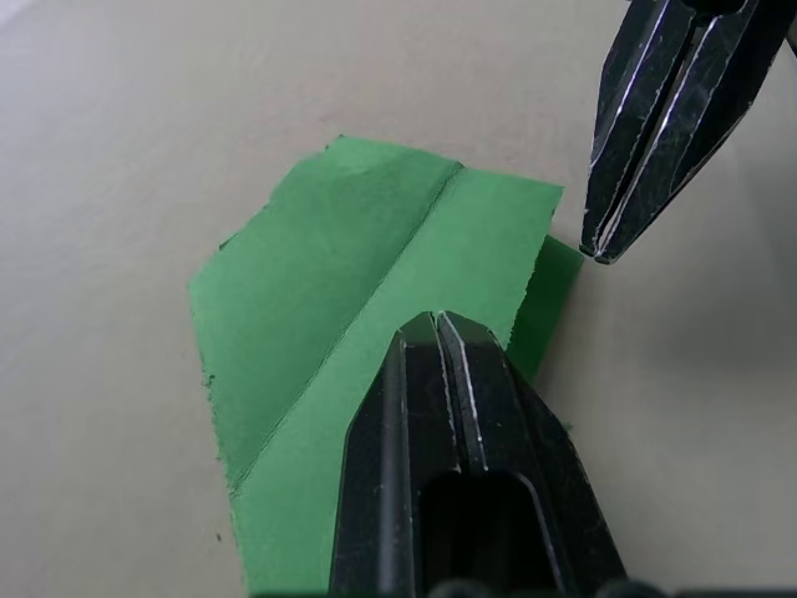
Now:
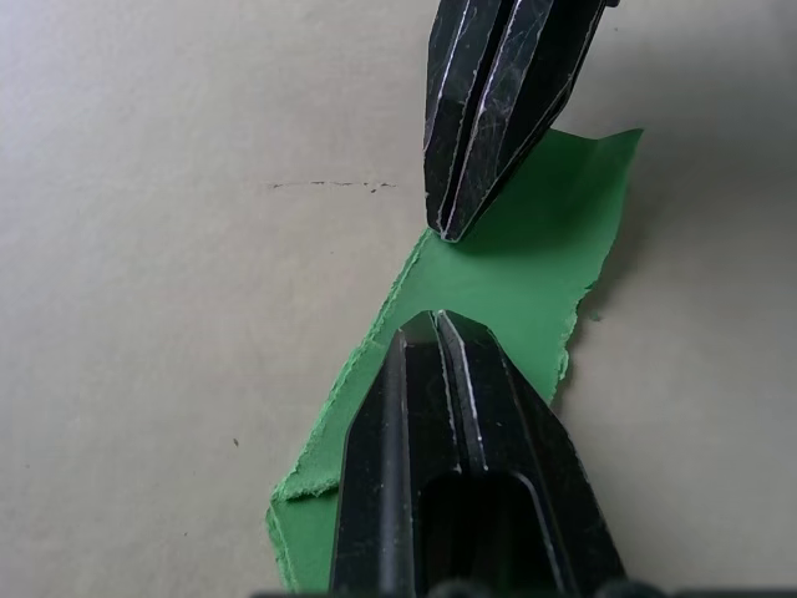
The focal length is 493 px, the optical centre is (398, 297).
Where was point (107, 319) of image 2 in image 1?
[110, 396]
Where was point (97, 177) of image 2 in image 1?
[115, 260]
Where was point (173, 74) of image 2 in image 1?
[194, 170]
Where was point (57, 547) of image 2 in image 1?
out of view
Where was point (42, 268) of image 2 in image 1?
[56, 342]
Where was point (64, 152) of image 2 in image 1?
[88, 234]
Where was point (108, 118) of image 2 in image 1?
[132, 206]
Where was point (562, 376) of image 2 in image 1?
hidden
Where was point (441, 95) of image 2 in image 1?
moved
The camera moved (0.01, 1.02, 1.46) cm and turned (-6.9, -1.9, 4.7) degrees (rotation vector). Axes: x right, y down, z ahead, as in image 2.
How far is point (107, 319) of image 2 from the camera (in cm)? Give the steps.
In image 1: (110, 396)
Lens distortion: small
With the camera's turn undone = (110, 396) rotated by (6.9, 1.9, -4.7) degrees = (143, 356)
Disparity in y = 356 − 319 = 37 px
Pixels from centre = 356 − 297 = 59 px
Depth = (focal length × move down − pixels from centre × move ahead) ÷ disparity = (493 × 1.02 − 59 × 1.46) ÷ 37 = (502.86 − 86.14) ÷ 37 = 416.72 ÷ 37 = 11.3 cm
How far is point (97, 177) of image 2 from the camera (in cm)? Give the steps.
In image 1: (115, 260)
Lens distortion: small
With the camera's turn undone = (115, 260) rotated by (6.9, 1.9, -4.7) degrees = (128, 224)
Disparity in y = 224 − 177 = 47 px
Pixels from centre = 224 − 297 = -73 px
Depth = (focal length × move down − pixels from centre × move ahead) ÷ disparity = (493 × 1.02 − (-73) × 1.46) ÷ 47 = (502.86 − (-106.58)) ÷ 47 = 609.44 ÷ 47 = 13.0 cm
